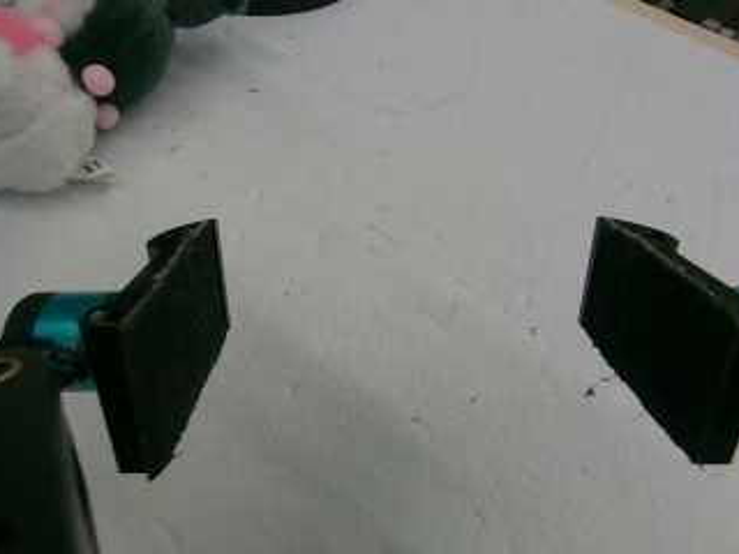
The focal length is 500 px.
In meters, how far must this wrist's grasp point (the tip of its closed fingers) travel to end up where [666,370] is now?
0.05

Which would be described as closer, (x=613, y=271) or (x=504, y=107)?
(x=613, y=271)

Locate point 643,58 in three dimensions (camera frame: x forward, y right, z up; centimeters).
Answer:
(29.7, 16.2, 12.9)

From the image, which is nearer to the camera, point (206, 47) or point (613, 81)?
point (206, 47)

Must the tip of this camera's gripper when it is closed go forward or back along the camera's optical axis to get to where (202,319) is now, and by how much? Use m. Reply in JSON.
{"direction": "back", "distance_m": 0.018}

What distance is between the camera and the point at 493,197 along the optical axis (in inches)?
8.29

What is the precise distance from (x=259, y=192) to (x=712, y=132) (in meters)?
0.24

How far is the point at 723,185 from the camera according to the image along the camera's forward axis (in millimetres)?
241

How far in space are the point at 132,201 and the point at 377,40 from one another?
0.512ft

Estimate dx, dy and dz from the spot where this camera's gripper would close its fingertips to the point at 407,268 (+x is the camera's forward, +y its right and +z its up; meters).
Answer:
(0.070, 0.006, 0.009)

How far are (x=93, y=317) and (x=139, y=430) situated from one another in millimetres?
18

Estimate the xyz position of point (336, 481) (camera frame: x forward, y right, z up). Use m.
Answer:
(0.138, -0.009, -0.056)

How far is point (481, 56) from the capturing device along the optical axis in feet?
0.89

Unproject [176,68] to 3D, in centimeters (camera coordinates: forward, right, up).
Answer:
(22.6, -8.8, 9.5)

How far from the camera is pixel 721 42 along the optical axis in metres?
0.34

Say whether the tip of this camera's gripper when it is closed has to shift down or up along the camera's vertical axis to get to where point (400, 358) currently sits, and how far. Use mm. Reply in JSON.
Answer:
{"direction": "down", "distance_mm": 20}

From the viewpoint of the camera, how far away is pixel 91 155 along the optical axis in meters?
0.19

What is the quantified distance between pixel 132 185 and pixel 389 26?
0.548 ft

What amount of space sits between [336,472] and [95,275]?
9.9 cm

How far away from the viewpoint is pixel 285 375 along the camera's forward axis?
0.502 feet

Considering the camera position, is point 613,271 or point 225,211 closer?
point 613,271

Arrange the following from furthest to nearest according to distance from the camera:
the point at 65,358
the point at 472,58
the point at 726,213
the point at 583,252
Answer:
1. the point at 472,58
2. the point at 726,213
3. the point at 583,252
4. the point at 65,358

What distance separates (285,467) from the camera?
138mm

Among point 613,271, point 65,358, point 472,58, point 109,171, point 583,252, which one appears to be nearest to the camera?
point 65,358

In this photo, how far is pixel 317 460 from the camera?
0.14 meters

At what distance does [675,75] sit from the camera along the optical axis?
0.959 feet

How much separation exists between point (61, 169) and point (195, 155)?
49 mm
